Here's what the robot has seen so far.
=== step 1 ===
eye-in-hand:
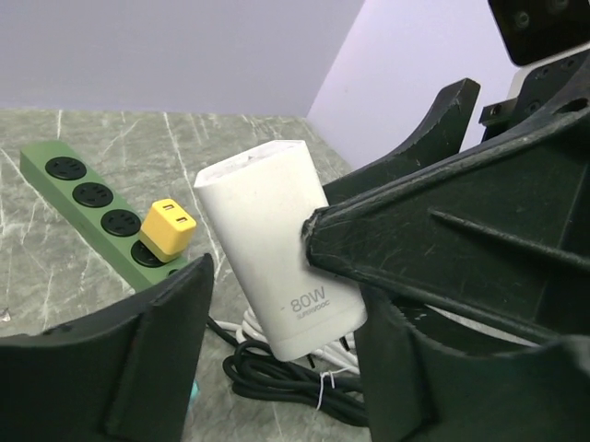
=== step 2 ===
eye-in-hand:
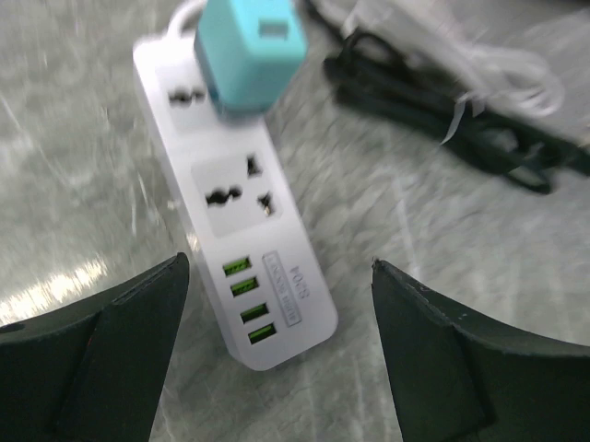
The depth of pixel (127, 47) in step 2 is 8.3 inches.
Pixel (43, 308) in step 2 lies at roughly 6.6 inches from the camera.
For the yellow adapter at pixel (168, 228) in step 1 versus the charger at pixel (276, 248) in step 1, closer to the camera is the charger.
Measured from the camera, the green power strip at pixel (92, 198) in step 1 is 14.2 inches away.
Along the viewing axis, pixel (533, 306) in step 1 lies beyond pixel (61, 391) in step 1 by 1.9 inches.
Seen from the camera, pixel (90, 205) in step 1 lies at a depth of 13.9 inches.
